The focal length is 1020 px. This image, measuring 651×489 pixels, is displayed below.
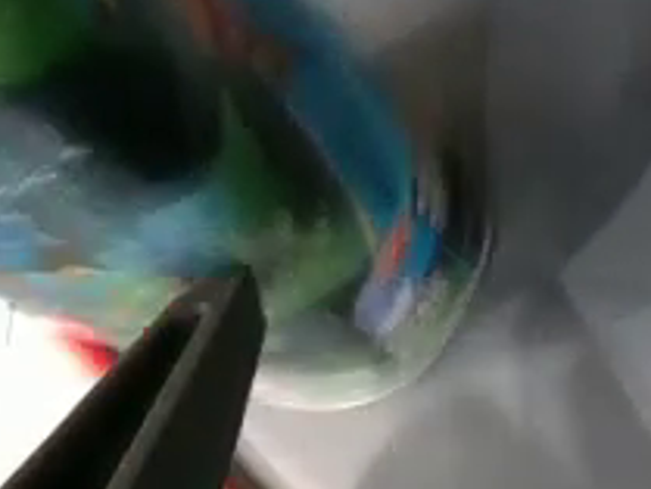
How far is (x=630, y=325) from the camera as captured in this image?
205 mm

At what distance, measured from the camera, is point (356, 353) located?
196 millimetres

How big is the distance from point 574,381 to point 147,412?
121 millimetres

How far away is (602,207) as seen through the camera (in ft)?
0.702

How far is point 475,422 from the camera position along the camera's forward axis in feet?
0.693

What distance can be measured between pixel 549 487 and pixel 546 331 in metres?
0.033

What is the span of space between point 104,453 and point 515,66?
15.5 centimetres

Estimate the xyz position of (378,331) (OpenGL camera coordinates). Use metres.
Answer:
(0.010, -0.016, -0.194)

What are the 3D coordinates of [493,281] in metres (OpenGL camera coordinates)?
(0.036, -0.008, -0.218)

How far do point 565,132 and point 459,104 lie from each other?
2.5cm

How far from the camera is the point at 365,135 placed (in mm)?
160

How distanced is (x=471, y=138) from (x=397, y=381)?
2.23 inches

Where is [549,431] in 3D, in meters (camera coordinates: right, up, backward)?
(0.046, -0.038, -0.205)

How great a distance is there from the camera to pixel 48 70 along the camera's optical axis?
0.101 metres

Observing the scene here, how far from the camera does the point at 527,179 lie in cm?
22.2

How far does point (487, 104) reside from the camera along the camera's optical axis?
23.0cm

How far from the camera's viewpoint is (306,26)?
0.141 meters

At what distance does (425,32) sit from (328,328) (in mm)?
88
